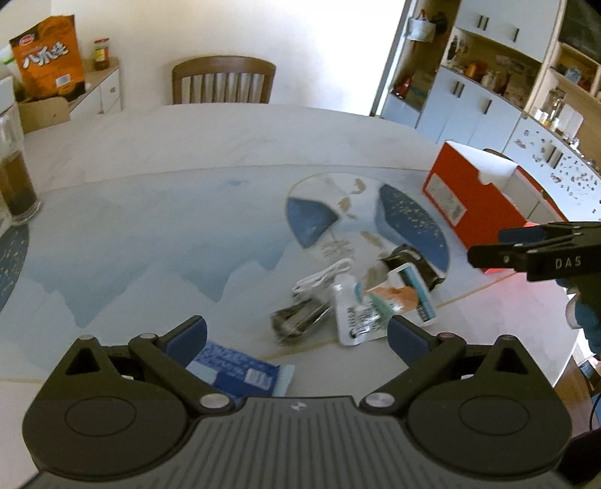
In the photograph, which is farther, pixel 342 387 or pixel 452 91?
pixel 452 91

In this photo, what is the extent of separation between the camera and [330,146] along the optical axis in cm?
52.2

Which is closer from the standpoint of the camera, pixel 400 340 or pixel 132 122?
pixel 400 340

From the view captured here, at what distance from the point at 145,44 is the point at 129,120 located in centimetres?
71.0

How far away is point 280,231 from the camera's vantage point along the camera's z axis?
1.079ft

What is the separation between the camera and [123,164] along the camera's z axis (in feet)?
1.197

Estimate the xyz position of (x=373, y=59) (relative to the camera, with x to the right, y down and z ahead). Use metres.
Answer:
(0.390, -0.980, 1.169)

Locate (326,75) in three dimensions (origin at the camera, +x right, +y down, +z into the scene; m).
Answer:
(0.142, -0.860, 1.191)

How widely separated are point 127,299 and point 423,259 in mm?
316

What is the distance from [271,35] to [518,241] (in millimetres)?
1238

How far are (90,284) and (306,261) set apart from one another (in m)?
0.233

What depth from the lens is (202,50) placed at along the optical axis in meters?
0.922

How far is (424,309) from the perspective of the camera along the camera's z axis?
273 millimetres

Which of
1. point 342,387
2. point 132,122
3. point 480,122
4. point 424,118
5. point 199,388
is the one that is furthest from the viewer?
point 424,118

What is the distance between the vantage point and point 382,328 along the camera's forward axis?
254mm

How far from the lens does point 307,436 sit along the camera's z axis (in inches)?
1.88

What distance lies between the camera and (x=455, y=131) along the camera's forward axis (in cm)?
207.7

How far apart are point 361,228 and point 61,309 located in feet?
1.198

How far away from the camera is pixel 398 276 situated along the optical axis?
0.288 meters

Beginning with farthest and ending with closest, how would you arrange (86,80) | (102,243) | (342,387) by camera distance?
(86,80) > (102,243) > (342,387)

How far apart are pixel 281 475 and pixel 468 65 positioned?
308.1 cm

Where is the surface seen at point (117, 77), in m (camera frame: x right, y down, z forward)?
(-0.736, -0.700, 0.802)

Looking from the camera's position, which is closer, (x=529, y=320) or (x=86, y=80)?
(x=529, y=320)
